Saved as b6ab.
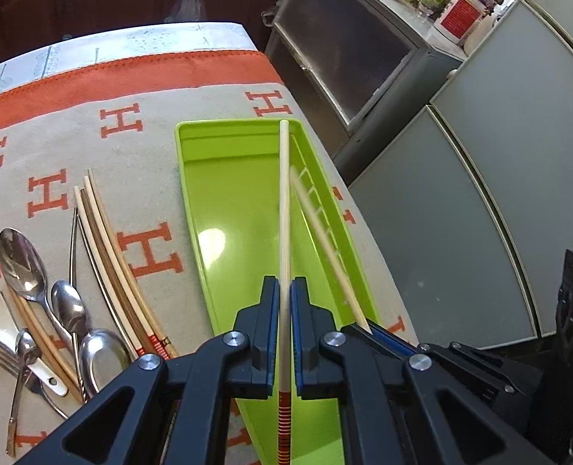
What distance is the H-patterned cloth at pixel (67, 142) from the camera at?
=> 20.4 cm
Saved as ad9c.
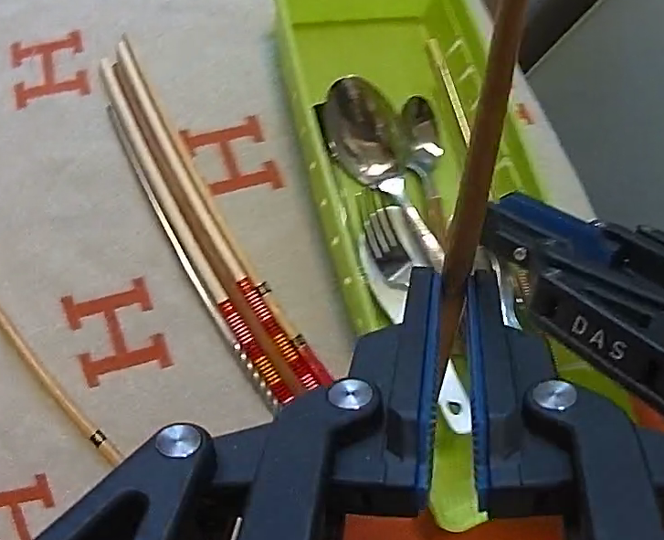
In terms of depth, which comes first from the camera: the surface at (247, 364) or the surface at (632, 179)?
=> the surface at (247, 364)
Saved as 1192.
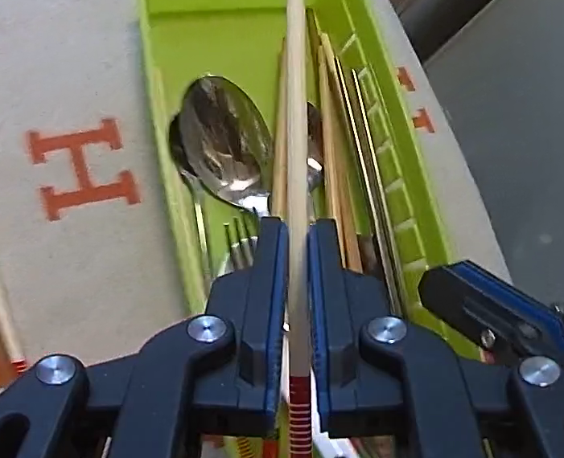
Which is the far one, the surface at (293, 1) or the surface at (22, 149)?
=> the surface at (22, 149)
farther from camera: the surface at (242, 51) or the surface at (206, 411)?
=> the surface at (242, 51)
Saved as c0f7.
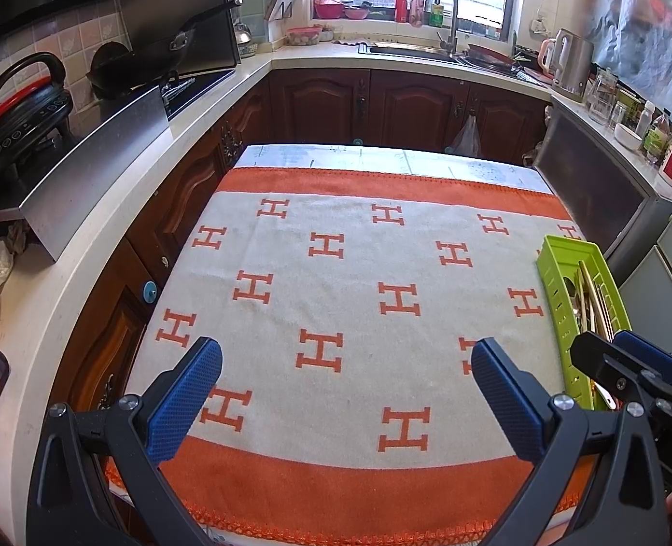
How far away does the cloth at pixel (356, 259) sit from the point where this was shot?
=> 38.0 cm
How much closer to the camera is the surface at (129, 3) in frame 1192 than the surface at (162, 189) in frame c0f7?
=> 18.5 cm
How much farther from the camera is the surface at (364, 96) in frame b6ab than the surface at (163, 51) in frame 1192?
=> 36.3 cm
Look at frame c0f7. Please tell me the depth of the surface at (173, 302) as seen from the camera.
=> 33.7 cm
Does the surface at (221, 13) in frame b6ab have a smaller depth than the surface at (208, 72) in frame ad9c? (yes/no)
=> no
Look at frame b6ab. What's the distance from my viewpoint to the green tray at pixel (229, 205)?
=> 24.0 cm
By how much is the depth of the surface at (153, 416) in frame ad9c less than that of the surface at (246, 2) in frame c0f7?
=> 47.3 cm
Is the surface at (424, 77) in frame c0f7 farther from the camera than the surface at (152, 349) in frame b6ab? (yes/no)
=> yes
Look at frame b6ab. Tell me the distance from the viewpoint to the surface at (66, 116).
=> 21.2 cm
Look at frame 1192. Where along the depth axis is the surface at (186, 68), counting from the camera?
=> 24.5 cm
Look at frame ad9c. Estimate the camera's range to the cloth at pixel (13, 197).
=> 26.3 cm
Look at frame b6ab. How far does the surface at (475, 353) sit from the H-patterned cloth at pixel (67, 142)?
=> 38.0 cm
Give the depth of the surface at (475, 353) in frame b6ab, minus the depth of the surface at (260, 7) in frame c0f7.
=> -62.7 cm
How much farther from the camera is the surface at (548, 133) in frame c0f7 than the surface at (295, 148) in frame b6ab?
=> 59.1 cm
